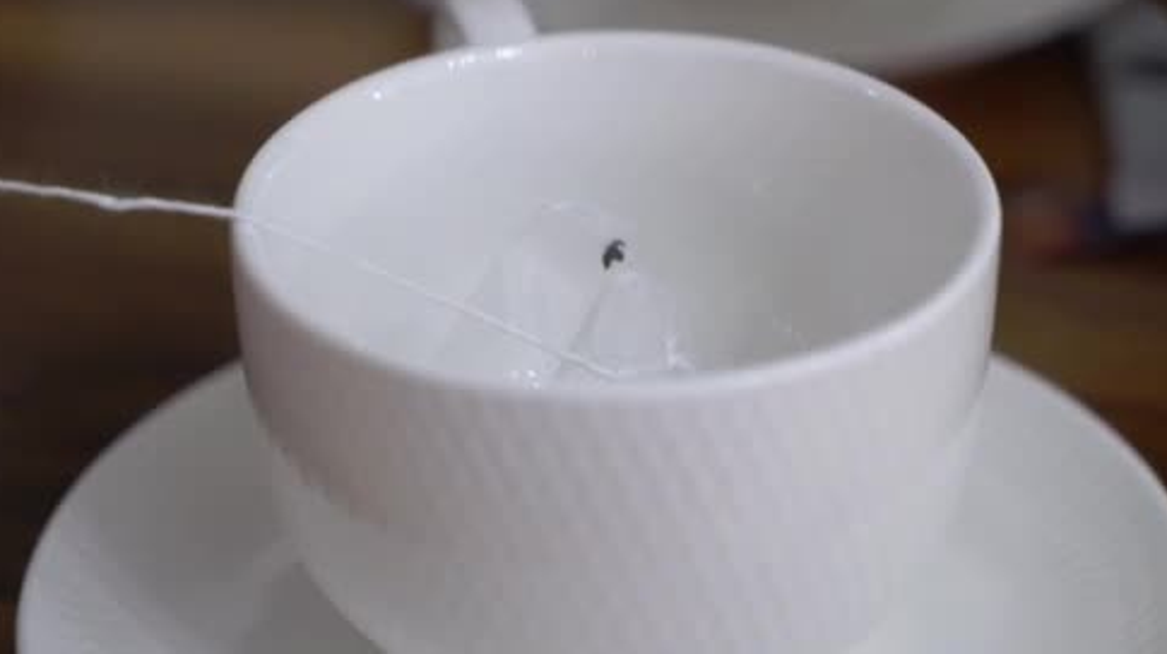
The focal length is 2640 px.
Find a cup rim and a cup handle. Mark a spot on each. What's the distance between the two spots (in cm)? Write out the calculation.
Cup rim: pixel (636, 390), depth ~ 27.7 cm
Cup handle: pixel (482, 18), depth ~ 34.5 cm
Offset in the image plane ~ 4.9 cm
Depth offset = 34.5 - 27.7 = 6.8 cm
Distance = sqrt(offset in the image plane**2 + depth offset**2) = sqrt(4.9**2 + 6.8**2) = 8.4 cm
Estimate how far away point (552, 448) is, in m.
0.28
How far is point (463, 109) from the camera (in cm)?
34.1
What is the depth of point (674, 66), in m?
0.34
